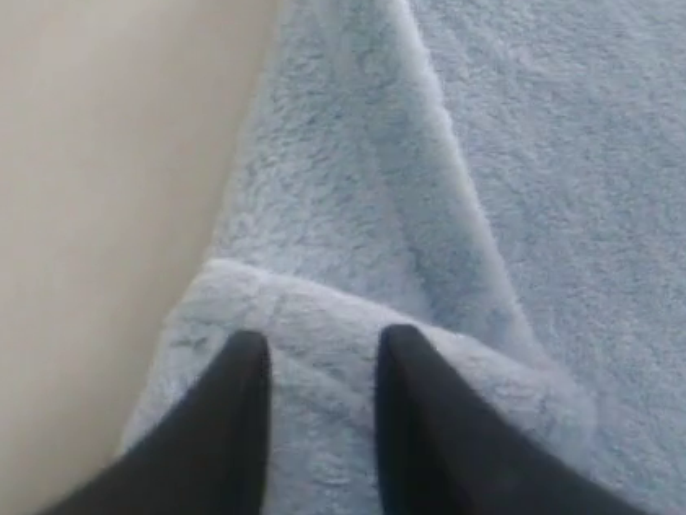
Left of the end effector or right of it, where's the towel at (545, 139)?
right

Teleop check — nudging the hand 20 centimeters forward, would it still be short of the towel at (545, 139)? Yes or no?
No.

